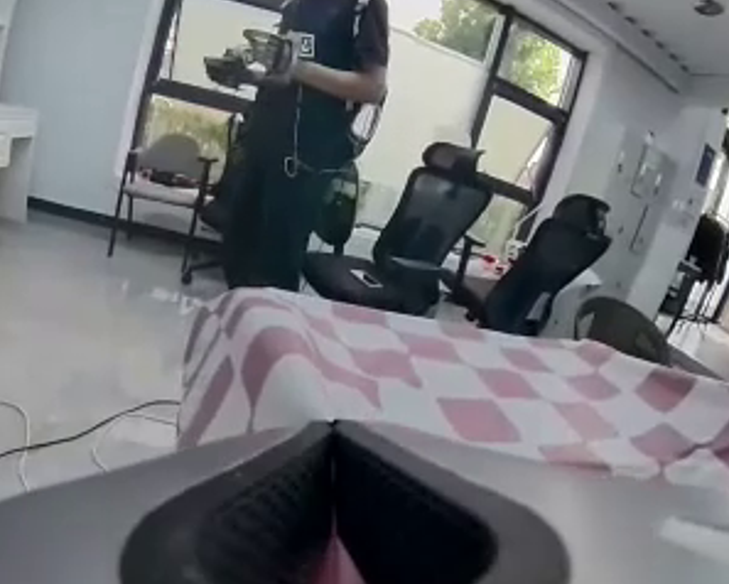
The photo places the spot at (x=200, y=13) at a depth of 7.0 feet.
Going straight from the spot at (x=519, y=82) to the spot at (x=163, y=11) covers 10.0 feet.
Measured from the camera, the farther of the spot at (x=50, y=67) and the spot at (x=384, y=207) is the spot at (x=384, y=207).
Along the viewing axis, the spot at (x=519, y=82) lies beyond the spot at (x=197, y=104) by 1.6 feet.
